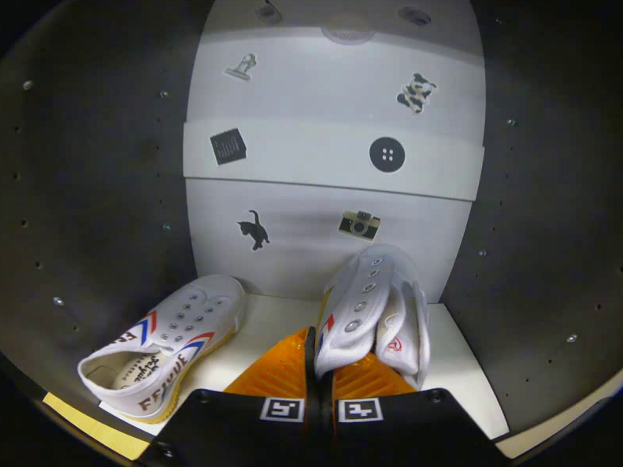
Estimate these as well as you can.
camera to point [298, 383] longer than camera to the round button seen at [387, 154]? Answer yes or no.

No

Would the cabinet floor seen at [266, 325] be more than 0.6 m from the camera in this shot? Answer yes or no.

No

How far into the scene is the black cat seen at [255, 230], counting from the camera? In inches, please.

~11.7 in

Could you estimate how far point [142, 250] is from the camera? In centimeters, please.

~21.2 cm

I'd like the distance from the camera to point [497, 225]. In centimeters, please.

~21.3 cm

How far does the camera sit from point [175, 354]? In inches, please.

~6.2 in

